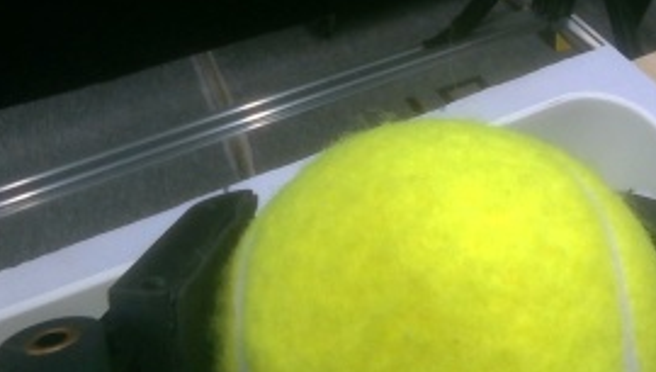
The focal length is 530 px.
**Estimate the camera's range to the spot at <3, 79>. A rough figure will do.**
105 cm

**Give me the depth of the spot at <355, 27>. A rough figure will do.**
134 cm

**closer to camera: the spot at <601, 154> or the spot at <227, 8>?**
the spot at <601, 154>

**Guess how far the spot at <640, 110> is from the lens. A rough figure will do.**
16 cm

**Please estimate how far the spot at <591, 130> lies from the spot at <601, 154>. A rough figure will do.**
1 cm

